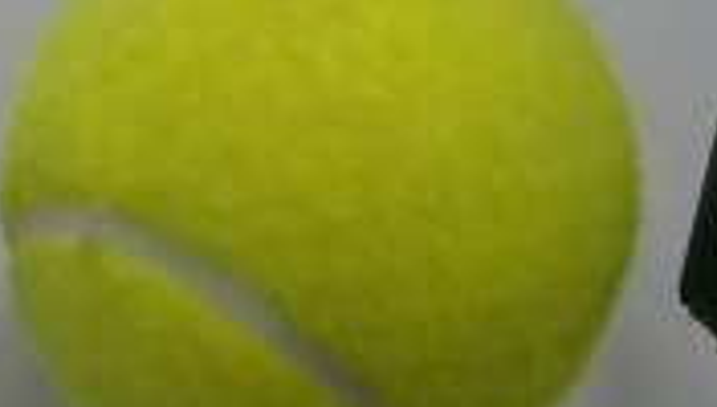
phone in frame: nope
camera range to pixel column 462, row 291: 0.07 m
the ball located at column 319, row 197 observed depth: 0.07 m
